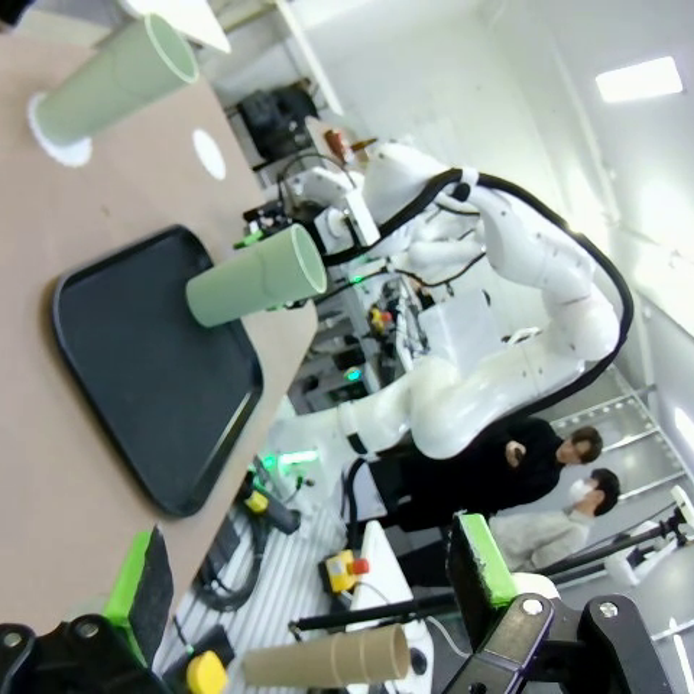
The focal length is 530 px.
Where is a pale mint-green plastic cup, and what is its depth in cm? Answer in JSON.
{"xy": [279, 271], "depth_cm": 59.5}
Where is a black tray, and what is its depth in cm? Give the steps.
Pixel: (171, 383)
Endpoints: (110, 254), (217, 475)
Span in pixels = √((217 - 110)² + (475 - 254)²) = 246 px
Physical span ≈ 26.4 cm
Distance = focal length × physical span / span in pixels = 530 × 26.4 / 246 = 56.9 cm
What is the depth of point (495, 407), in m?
0.871
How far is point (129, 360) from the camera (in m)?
0.511
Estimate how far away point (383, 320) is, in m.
2.476
